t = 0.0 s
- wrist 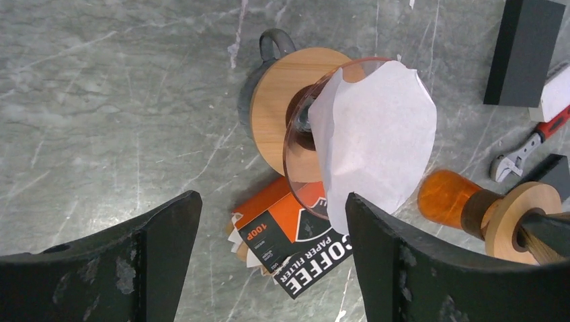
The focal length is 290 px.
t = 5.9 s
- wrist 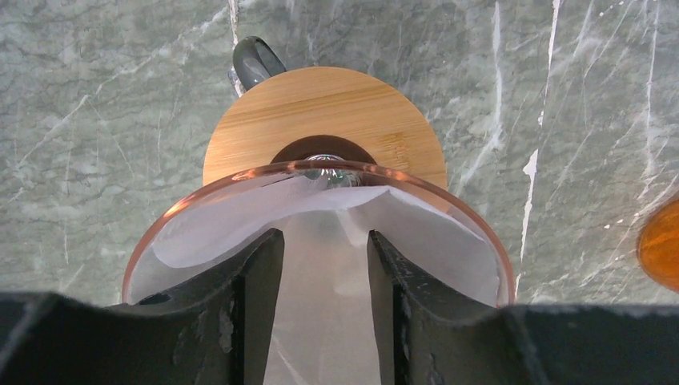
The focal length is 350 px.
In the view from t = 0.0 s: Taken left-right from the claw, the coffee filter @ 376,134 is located 6.1 cm to the right.
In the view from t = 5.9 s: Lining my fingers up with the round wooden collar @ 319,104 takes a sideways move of 0.3 cm to the left.
